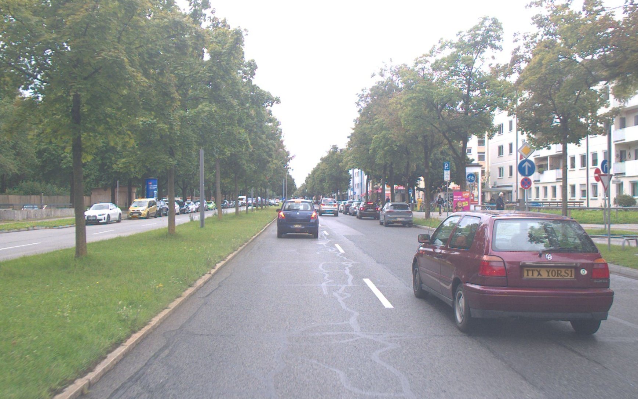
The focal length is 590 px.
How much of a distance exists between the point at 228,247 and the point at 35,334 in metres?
10.3

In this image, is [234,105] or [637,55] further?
[234,105]

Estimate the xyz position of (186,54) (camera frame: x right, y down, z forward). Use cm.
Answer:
(-243, -253, 1082)

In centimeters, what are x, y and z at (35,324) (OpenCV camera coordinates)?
(-292, 122, 607)

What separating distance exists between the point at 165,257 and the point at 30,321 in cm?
705

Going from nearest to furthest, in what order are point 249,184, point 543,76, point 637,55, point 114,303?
point 114,303
point 637,55
point 543,76
point 249,184

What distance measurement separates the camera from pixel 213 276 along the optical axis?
11293 millimetres

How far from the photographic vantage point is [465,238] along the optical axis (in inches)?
289

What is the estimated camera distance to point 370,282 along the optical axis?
11.0 metres

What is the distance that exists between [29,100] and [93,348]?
7557mm

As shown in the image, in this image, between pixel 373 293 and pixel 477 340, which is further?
pixel 373 293

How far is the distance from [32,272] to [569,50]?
13.5 meters

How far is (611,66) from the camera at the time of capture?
1399 centimetres

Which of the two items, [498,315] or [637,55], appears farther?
[637,55]

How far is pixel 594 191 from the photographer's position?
59.8 m

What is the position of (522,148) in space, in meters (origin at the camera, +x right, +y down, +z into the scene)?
(7.14, -1.72, 20.92)

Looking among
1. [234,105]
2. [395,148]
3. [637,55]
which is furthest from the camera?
[395,148]

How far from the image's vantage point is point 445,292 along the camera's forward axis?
7.91 metres

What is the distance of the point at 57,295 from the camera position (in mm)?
7951

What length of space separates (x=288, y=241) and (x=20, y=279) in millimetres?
12187

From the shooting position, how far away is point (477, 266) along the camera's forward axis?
6.62m

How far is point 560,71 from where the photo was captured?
15.2 m

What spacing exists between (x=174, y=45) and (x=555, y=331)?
7.46m
